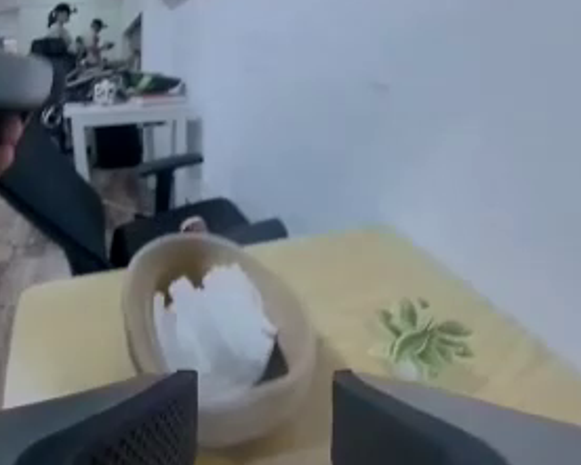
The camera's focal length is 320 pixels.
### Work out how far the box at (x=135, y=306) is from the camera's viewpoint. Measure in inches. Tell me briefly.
Looking through the camera, the box at (x=135, y=306) is about 10.1 inches away.

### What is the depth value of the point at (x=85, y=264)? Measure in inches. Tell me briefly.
From where the picture was taken, the point at (x=85, y=264) is about 23.7 inches away.

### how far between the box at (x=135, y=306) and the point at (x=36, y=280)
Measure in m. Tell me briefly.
Measured in 3D, the distance from the box at (x=135, y=306) to the point at (x=36, y=280) is 1.492 meters.

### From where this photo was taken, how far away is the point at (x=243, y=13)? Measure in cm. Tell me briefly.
In camera coordinates, the point at (x=243, y=13) has a depth of 98.7 centimeters.

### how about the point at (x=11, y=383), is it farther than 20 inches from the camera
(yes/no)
no

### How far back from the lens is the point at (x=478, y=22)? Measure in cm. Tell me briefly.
Measured from the camera, the point at (x=478, y=22) is 37.3 centimeters away.

